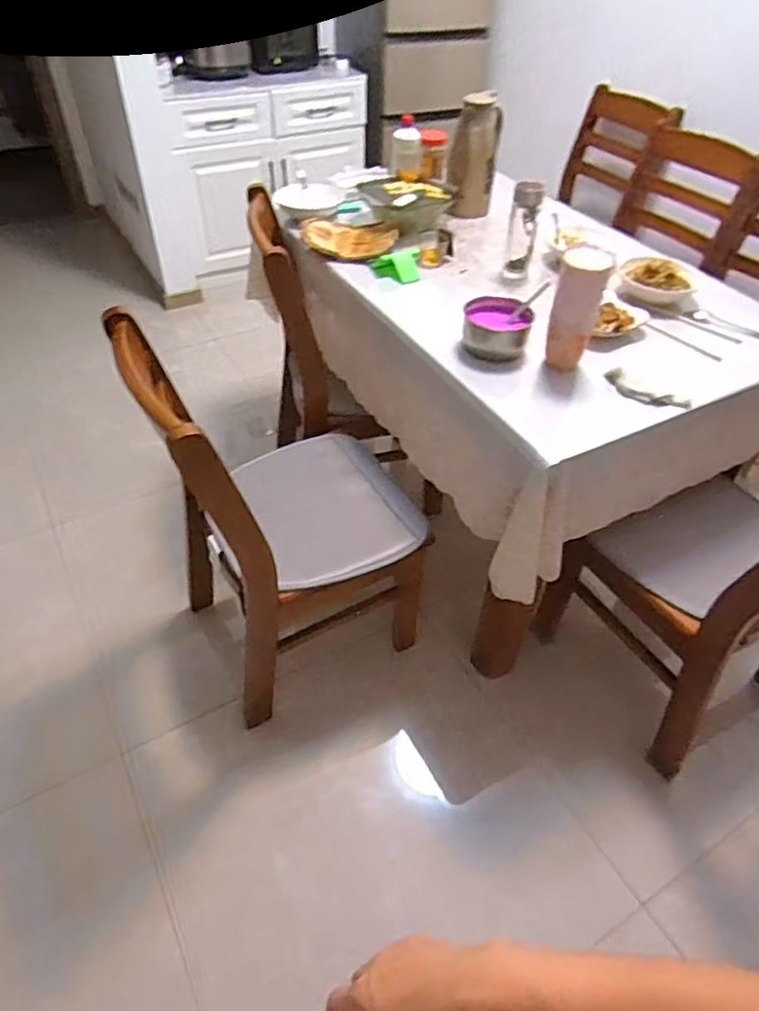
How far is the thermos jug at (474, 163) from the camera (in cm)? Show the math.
Edges: (485, 90), (464, 220)
True size ≈ 34.5 cm
Apparent size = sqrt((485 - 464)^2 + (220 - 90)^2) = 132 px
Focal length ≈ 630 px
Distance from the camera = focal length * true size / apparent size = 630 * 34.5 / 132 = 164.7 cm
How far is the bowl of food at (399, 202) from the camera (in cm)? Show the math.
Edges: (356, 187), (450, 201)
True size ≈ 24.9 cm
Apparent size = sqrt((450 - 356)^2 + (201 - 187)^2) = 95 px
Distance from the camera = focal length * true size / apparent size = 630 * 24.9 / 95 = 165.1 cm
